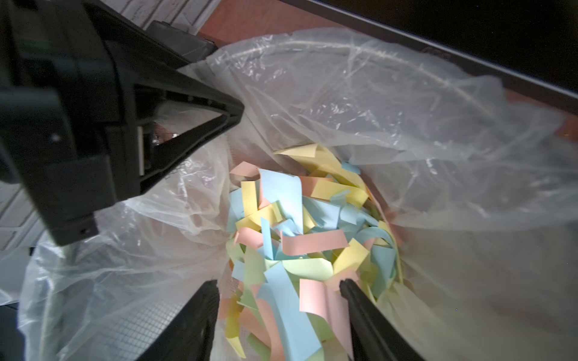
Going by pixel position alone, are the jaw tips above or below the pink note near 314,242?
The jaw tips appear below the pink note near 314,242 in the image.
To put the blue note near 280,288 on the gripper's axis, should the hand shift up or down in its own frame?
It's down in the gripper's frame.
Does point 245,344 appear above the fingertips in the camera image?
No.
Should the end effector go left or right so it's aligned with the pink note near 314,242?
Right, judging by the image.
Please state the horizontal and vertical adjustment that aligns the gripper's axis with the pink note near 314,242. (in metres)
You'd move 0.031 m right and 0.050 m down.
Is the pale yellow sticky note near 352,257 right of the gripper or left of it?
Right.
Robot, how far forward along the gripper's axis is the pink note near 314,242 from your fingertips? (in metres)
About 0.084 m.
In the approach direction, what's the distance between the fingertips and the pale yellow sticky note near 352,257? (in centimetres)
Estimated 7.3 cm.
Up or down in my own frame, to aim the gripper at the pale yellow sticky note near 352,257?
Shift down.
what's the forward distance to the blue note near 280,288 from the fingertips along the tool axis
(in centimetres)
Approx. 5.5 cm.
